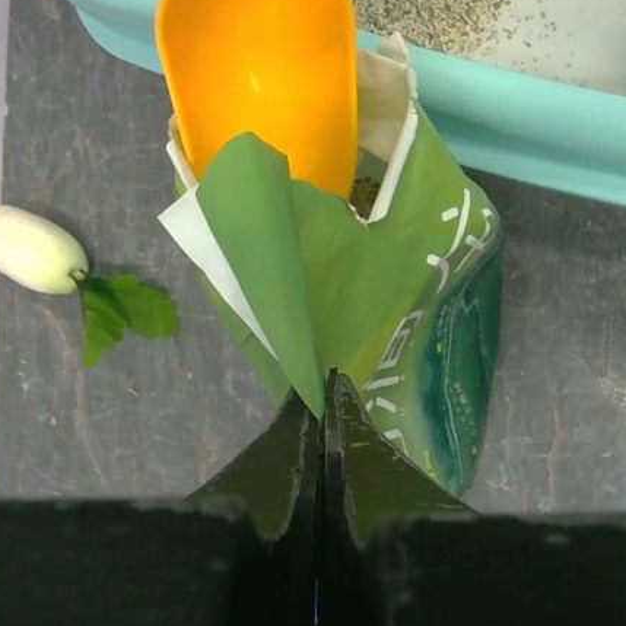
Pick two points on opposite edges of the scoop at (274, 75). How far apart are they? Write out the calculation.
Physical span ≈ 6.0 cm
Edges: (165, 75), (355, 75)
Span in pixels = 355 − 165 = 190 px
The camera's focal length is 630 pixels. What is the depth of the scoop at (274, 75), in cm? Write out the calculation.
Depth = focal length × physical span ÷ span in pixels = 630 × 6.0 ÷ 190 = 19.9 cm
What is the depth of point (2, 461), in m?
0.627
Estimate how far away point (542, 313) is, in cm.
38.7
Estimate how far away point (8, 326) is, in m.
0.606
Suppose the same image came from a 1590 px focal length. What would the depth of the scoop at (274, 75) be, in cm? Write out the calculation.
Depth = focal length × physical span ÷ span in pixels = 1590 × 6.0 ÷ 190 = 50.2 cm
